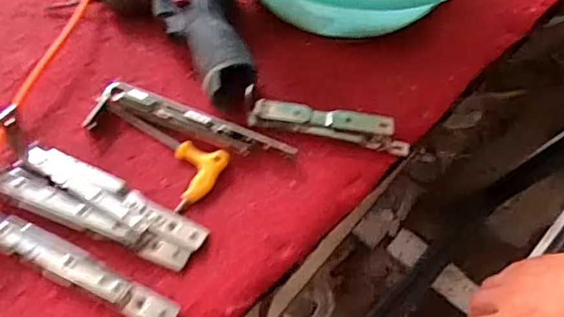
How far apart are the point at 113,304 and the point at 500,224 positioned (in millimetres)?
1240

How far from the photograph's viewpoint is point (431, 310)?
4.154 ft

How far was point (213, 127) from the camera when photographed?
48.2 cm

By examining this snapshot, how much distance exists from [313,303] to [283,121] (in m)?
0.814

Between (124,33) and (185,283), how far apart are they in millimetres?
275

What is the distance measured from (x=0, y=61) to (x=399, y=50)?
41.6 centimetres

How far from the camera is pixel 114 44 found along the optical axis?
53.9cm

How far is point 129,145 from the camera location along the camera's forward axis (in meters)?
0.486

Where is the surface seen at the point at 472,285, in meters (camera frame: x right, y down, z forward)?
(0.476, 0.318, 1.291)

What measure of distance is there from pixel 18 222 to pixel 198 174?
154mm

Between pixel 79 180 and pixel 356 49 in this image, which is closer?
pixel 79 180

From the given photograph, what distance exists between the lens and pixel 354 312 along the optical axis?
4.187 ft

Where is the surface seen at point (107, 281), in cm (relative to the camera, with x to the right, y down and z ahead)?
(-13.8, 9.7, 40.8)

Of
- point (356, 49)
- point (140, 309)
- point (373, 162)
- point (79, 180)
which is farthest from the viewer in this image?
point (356, 49)

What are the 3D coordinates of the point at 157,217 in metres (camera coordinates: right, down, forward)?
(-0.107, 0.050, 0.444)

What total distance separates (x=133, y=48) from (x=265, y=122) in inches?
6.45

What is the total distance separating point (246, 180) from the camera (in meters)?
0.476

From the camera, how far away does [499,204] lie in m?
1.395

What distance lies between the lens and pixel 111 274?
1.353 ft

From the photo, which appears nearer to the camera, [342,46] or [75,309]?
[75,309]

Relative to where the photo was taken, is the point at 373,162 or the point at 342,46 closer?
the point at 373,162

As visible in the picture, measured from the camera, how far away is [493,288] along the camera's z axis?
0.548m

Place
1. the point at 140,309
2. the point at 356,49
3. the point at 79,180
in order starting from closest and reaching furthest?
the point at 140,309
the point at 79,180
the point at 356,49
